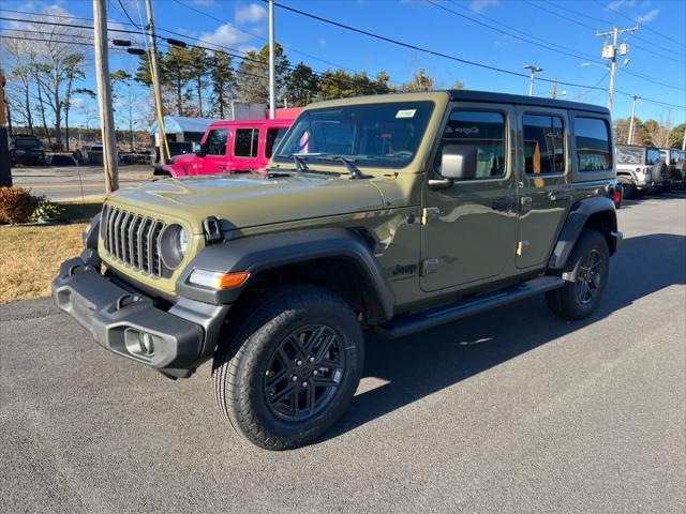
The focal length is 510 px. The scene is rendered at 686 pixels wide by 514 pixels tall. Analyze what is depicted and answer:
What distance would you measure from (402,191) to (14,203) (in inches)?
330

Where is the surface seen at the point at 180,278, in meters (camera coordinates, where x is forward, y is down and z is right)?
(2.51, 0.11, -0.79)

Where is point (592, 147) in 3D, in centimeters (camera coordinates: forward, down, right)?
(498, -106, 241)

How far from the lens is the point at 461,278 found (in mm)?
3674

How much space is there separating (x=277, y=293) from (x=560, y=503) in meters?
1.71

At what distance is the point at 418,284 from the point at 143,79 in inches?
1999

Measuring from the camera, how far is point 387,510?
2.38 metres

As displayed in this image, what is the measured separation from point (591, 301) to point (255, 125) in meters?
7.56

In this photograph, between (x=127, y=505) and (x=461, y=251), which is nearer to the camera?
(x=127, y=505)

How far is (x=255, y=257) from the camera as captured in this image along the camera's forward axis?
8.05ft

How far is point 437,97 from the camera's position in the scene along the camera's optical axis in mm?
3482

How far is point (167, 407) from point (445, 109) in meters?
2.62

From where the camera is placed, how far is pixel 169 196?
9.73 feet

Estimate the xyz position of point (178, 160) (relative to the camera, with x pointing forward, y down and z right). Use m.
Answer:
(12.88, -2.43, -4.12)

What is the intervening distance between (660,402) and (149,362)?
324cm

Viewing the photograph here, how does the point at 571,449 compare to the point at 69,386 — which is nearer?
the point at 571,449

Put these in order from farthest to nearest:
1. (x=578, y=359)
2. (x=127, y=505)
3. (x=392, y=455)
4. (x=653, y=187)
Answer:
(x=653, y=187) > (x=578, y=359) > (x=392, y=455) > (x=127, y=505)

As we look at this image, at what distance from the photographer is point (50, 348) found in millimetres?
4031

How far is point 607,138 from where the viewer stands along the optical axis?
526 cm

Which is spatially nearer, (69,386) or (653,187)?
(69,386)

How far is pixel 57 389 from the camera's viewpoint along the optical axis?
11.1 ft

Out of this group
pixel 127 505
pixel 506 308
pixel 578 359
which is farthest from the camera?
pixel 506 308

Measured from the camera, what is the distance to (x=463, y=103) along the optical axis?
3.56m
